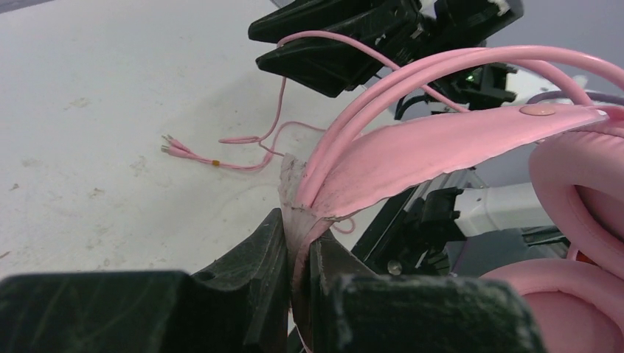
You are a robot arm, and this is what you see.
Report the depth value at point (551, 144).
15.9 cm
Is point (66, 340) nearer the camera than point (308, 126), or is it the reverse?
point (66, 340)
Let me know the depth of point (43, 119).
47.6 cm
Please tell me the depth of point (288, 70) as seen from the camera.
26.9 cm
How far into the scene is point (499, 228), counting from the camera?
47.2 cm
Distance, point (308, 126) to point (288, 70)?
40.0 cm
